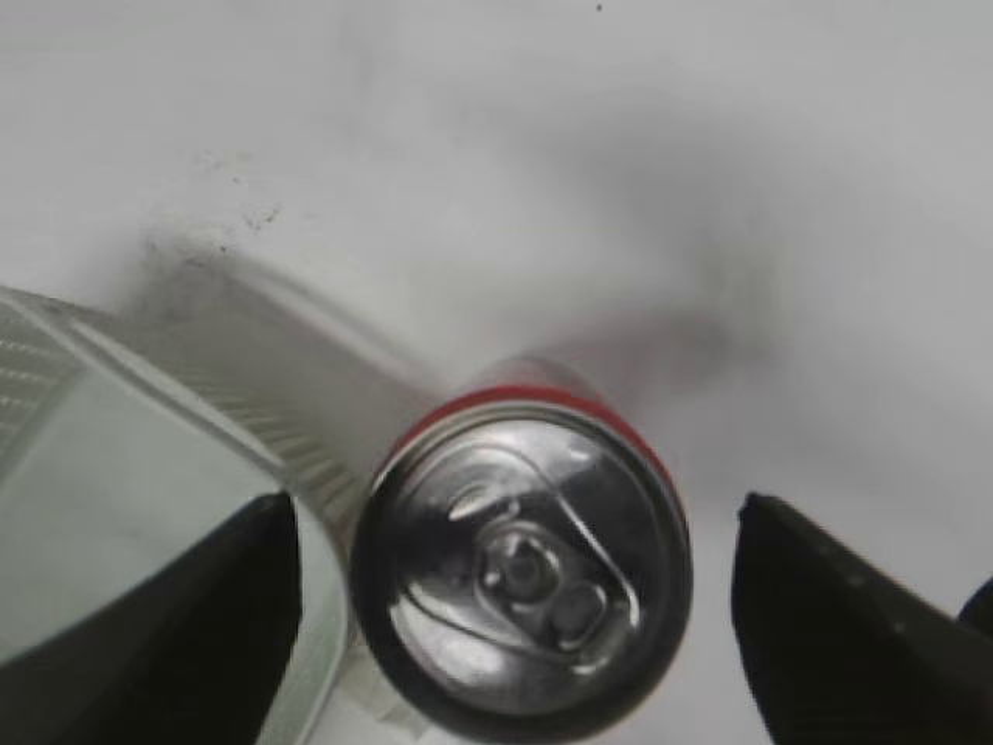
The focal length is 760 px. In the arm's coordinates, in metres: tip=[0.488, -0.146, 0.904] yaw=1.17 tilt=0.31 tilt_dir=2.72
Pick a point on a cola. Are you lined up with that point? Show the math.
Cola: at (520, 590)
Where the gripper would land: (515, 557)
Gap right in the picture ≈ 0.000 m
Gap up in the picture ≈ -0.001 m
Picture right, in the arm's axes = (cos(yaw), sin(yaw)) = (cos(1.17), sin(1.17)) = (0.390, 0.921)
Picture up, in the arm's axes = (-sin(yaw), cos(yaw)) = (-0.921, 0.390)
Move = gap right * picture right + gap up * picture up = 0.000 * (0.390, 0.921) + (-0.001) * (-0.921, 0.390) = (0.001, 0.000) m
New position = tip + move = (0.488, -0.146) + (0.001, 0.000) = (0.489, -0.146) m
Length of the move = sqrt(0.001^2 + 0.000^2) = 0.001 m
Lined up (within 0.02 m)? 0.001 < 0.02, so yes
